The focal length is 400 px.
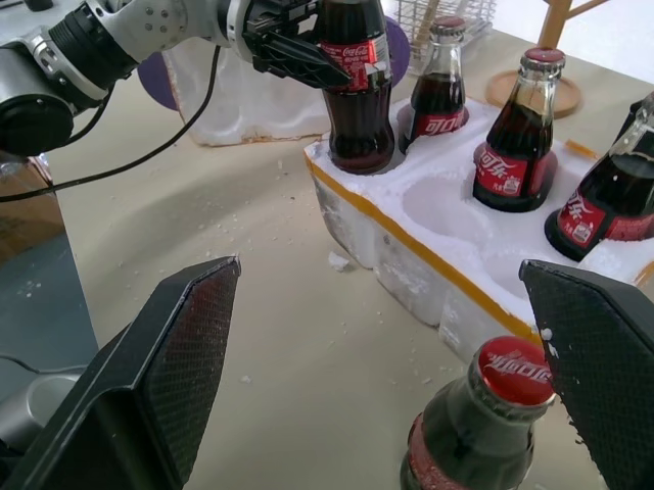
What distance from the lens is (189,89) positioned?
0.469m

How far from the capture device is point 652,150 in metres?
0.233

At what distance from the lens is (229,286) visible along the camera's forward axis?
3.71 inches

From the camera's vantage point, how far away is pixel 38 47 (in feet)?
0.982

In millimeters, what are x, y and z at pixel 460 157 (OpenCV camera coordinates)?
(116, -73, 337)

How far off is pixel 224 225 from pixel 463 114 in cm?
27.4

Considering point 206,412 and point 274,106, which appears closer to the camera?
point 206,412

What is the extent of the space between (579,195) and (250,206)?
1.087ft

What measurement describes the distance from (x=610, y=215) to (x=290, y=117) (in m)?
0.379

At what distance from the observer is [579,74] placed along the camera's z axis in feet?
2.059

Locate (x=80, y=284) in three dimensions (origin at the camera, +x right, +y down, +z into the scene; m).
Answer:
(-0.258, 0.043, 0.425)

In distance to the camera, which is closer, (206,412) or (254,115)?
(206,412)

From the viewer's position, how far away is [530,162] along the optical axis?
11.42 inches

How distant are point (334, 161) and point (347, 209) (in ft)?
0.146

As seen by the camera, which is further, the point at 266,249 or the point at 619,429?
the point at 266,249

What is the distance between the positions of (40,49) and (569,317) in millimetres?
378

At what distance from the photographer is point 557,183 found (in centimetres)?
31.7

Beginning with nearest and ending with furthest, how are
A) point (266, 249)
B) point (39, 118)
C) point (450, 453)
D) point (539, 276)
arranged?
point (539, 276)
point (450, 453)
point (39, 118)
point (266, 249)

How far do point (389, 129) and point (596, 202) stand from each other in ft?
0.532

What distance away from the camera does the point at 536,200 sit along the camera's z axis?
31.2 centimetres

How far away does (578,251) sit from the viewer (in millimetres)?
277

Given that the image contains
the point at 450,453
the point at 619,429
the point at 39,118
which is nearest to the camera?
the point at 619,429

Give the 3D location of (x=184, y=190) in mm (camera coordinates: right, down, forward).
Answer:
(-174, -68, 506)
